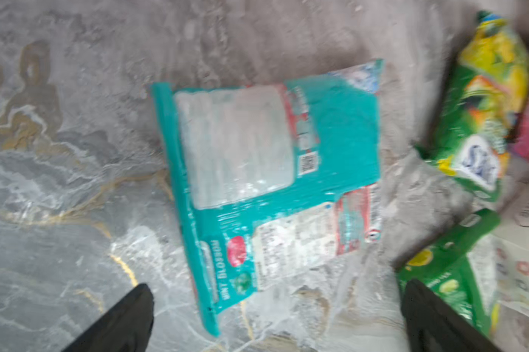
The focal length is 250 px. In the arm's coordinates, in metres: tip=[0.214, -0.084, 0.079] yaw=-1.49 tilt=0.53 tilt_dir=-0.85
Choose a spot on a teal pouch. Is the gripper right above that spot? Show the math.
Teal pouch: at (273, 150)
Spot straight below the gripper: (238, 231)
Gap right in the image ≈ 0.019 m
Gap up in the image ≈ 0.042 m
Image right, in the arm's axes = (cos(yaw), sin(yaw)) = (cos(-1.49), sin(-1.49)) = (0.081, -0.997)
Image up, in the arm's axes = (-sin(yaw), cos(yaw)) = (0.997, 0.081)
Move = gap right × image right + gap up × image up = 0.019 × (0.081, -0.997) + 0.042 × (0.997, 0.081) = (0.043, -0.016) m
Target = tip + move = (0.214, -0.084) + (0.043, -0.016) = (0.257, -0.100) m
Distance to move = √(0.043² + (-0.016)²) = 0.046 m
Lined up (within 0.02 m)? 0.046 ≥ 0.02, so no
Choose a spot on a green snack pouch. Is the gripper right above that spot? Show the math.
Green snack pouch: at (487, 92)
Spot straight below the gripper: (238, 231)
Gap right in the image ≈ 0.218 m
Gap up in the image ≈ 0.075 m
Image right, in the arm's axes = (cos(yaw), sin(yaw)) = (cos(-1.49), sin(-1.49)) = (0.081, -0.997)
Image up, in the arm's axes = (-sin(yaw), cos(yaw)) = (0.997, 0.081)
Move = gap right × image right + gap up × image up = 0.218 × (0.081, -0.997) + 0.075 × (0.997, 0.081) = (0.092, -0.211) m
Target = tip + move = (0.214, -0.084) + (0.092, -0.211) = (0.306, -0.295) m
Distance to move = √(0.092² + (-0.211)²) = 0.230 m
Lined up (within 0.02 m)? 0.230 ≥ 0.02, so no
